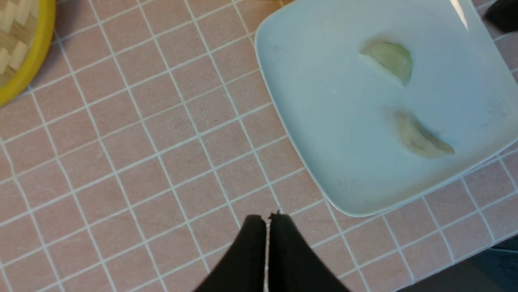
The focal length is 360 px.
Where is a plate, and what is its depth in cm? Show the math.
Pixel: (337, 99)
Edges: (289, 137), (485, 28)
Span in pixels = sqrt((485 - 289)^2 + (137 - 28)^2) = 224 px
Real span: about 23.9 cm
Depth = focal length * real span / span in pixels = 360 * 23.9 / 224 = 38.4 cm
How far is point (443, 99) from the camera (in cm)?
39.6
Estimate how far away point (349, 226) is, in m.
0.39
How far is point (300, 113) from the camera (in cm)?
39.1
